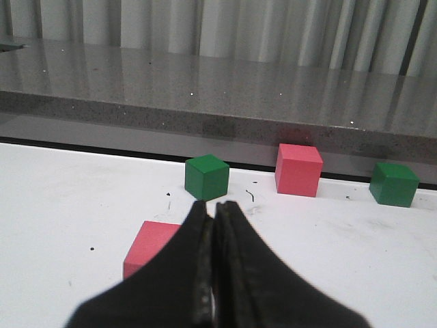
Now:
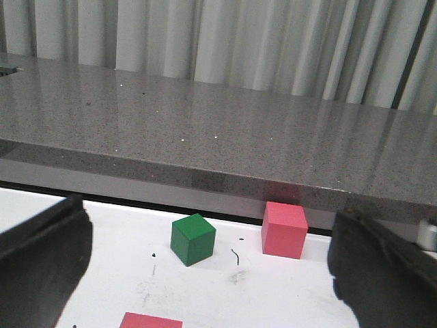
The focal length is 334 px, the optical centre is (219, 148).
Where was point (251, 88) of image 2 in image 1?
[257, 60]
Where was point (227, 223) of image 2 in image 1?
[240, 171]
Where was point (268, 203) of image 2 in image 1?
[280, 145]
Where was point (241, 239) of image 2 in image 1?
[255, 182]
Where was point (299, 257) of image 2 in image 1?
[314, 195]
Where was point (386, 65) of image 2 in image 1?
[393, 30]
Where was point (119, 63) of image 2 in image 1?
[124, 43]
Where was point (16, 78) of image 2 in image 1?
[22, 52]
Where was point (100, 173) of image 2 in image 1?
[111, 123]
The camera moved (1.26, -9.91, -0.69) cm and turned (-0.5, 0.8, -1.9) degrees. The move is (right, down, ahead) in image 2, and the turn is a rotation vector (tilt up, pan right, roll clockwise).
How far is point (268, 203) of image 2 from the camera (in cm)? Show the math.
Same point in image 1: (280, 145)
Lens distortion: small
Without the rotation = (280, 145) rotated by (0.5, -0.8, 1.9) degrees = (275, 144)
Parallax in y = 144 - 203 = -59 px
Pixels from centre = 144 - 148 = -4 px
Depth = (focal length * move down - pixels from centre * move ahead) / parallax = (334 * (-9.91) - (-4) * (-0.69)) / (-59) = (-3309.94 - 2.76) / (-59) = -3312.7 / (-59) = 56.1 cm
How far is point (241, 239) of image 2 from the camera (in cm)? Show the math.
Same point in image 1: (255, 182)
Lens distortion: small
Without the rotation = (255, 182) rotated by (0.5, -0.8, 1.9) degrees = (249, 180)
Parallax in y = 180 - 239 = -59 px
Pixels from centre = 180 - 148 = 32 px
Depth = (focal length * move down - pixels from centre * move ahead) / parallax = (334 * (-9.91) - 32 * (-0.69)) / (-59) = (-3309.94 - (-22.08)) / (-59) = -3287.86 / (-59) = 55.7 cm
